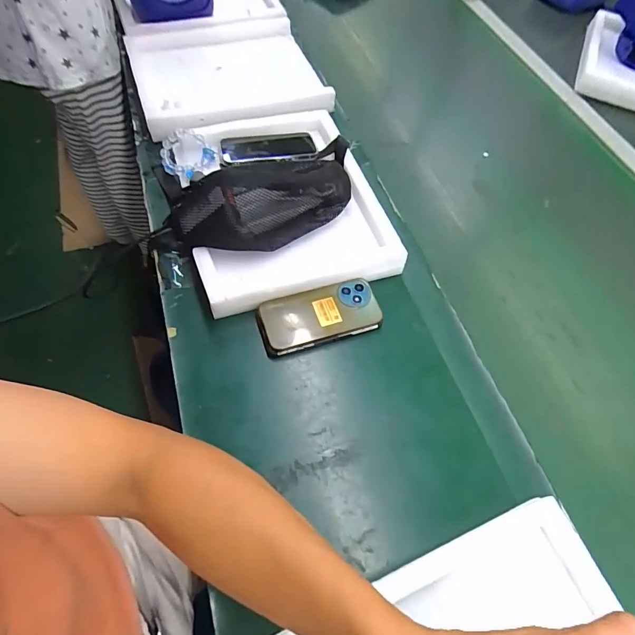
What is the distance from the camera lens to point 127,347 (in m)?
1.353

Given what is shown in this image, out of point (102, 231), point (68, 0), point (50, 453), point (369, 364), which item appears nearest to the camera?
point (50, 453)

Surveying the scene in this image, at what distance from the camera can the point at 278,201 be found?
0.587m

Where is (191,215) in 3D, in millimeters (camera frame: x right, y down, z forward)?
(-175, -142, 559)

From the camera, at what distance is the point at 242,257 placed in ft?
1.856

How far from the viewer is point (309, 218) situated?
0.607 metres

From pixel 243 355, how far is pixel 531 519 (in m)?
0.376

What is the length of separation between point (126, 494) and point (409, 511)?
0.300 meters

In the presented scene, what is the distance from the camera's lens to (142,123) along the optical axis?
28.44 inches

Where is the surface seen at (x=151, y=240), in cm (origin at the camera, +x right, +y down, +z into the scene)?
(-25.6, -11.9, 62.1)

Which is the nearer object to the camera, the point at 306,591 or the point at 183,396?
the point at 306,591

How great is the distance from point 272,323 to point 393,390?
0.584 feet

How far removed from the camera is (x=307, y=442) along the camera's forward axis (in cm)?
47.7

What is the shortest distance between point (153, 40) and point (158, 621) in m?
1.080

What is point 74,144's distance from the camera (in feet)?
3.403

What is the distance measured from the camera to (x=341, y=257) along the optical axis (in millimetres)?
568

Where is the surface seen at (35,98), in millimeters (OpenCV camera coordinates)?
(-1135, -881, 1617)

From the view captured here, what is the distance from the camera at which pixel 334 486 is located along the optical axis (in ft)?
1.500

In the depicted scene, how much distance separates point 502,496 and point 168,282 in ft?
1.658

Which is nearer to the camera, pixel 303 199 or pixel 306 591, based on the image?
pixel 306 591

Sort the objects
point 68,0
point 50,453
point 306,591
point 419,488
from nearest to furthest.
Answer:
point 306,591 < point 50,453 < point 419,488 < point 68,0

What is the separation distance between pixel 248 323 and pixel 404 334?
21.5 cm

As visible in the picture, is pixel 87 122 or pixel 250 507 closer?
pixel 250 507
